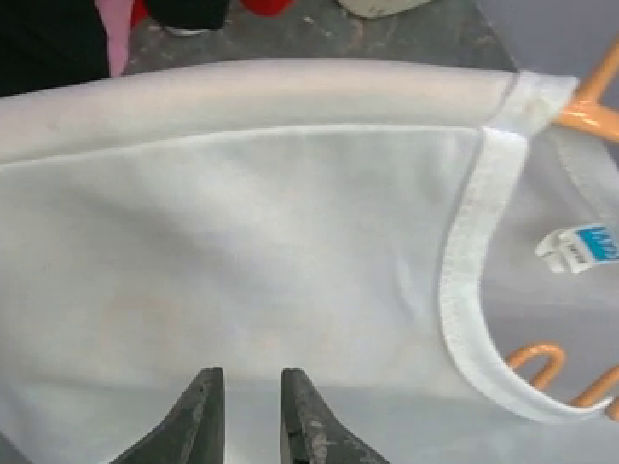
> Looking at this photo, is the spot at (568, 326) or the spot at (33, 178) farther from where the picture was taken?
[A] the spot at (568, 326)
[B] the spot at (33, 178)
[A] the spot at (568, 326)
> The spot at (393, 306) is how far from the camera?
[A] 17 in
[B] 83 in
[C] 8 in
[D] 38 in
[C] 8 in
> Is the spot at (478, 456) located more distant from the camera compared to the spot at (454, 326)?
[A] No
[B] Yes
[B] Yes
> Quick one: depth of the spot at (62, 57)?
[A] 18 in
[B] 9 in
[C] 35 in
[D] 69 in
[A] 18 in
